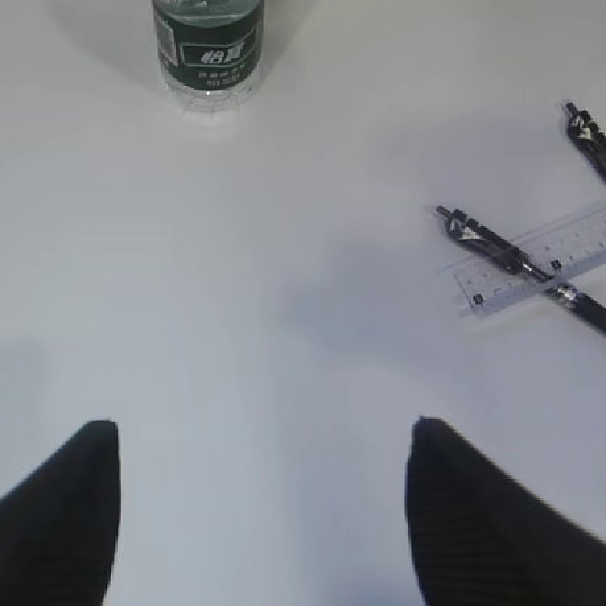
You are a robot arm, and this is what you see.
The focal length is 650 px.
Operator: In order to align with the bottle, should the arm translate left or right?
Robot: Left
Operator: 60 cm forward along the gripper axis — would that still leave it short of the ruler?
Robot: No
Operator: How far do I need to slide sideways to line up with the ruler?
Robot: Right by 19.1 cm
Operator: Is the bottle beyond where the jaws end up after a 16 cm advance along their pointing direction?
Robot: Yes
